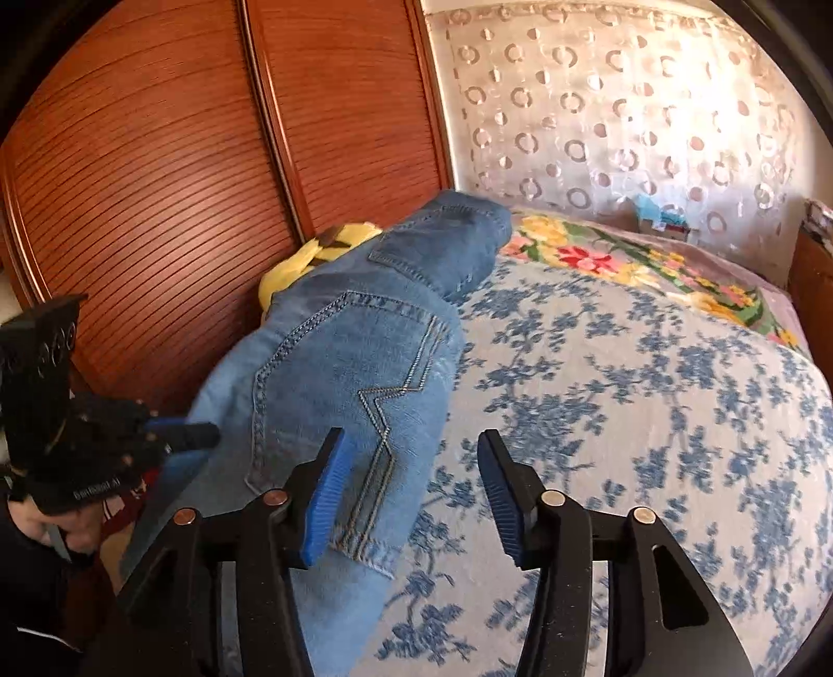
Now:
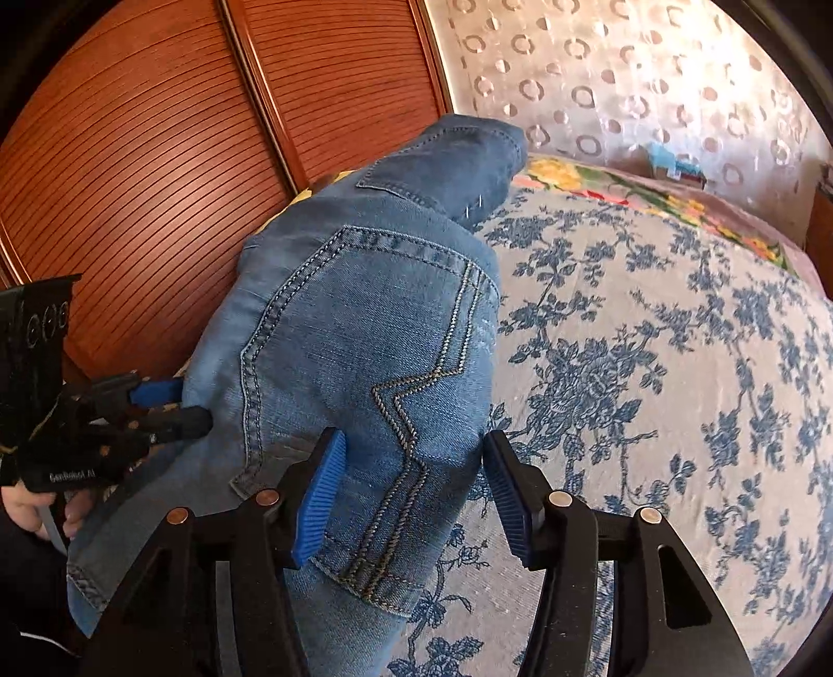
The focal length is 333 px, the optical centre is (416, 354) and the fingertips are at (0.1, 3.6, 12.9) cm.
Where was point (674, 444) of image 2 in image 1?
[607, 472]
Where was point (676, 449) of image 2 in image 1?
[608, 475]
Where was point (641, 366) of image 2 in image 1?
[586, 415]
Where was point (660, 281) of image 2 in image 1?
[613, 345]
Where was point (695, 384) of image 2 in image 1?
[630, 427]
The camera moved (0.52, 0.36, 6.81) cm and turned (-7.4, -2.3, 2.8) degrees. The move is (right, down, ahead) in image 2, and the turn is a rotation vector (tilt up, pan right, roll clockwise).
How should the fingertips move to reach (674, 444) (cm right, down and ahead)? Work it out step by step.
Match in image 1: (607, 472)
Lens distortion: too large to triangulate
Depth ≈ 15.2 cm
Right of the camera ≈ 15.8 cm
Down from the camera ≈ 5.6 cm
From the fingertips = (right, down, depth) − fingertips = (15.8, 5.6, 15.2) − (0.1, 3.6, 12.9) = (15.7, 2.0, 2.3) cm
If I closed now, would that point be between the fingertips? no
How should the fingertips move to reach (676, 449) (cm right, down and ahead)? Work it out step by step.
Match in image 1: (608, 475)
Lens distortion: too large to triangulate
Depth ≈ 15.0 cm
Right of the camera ≈ 15.8 cm
Down from the camera ≈ 5.8 cm
From the fingertips = (right, down, depth) − fingertips = (15.8, 5.8, 15.0) − (0.1, 3.6, 12.9) = (15.7, 2.2, 2.1) cm
If I closed now, would that point be between the fingertips? no
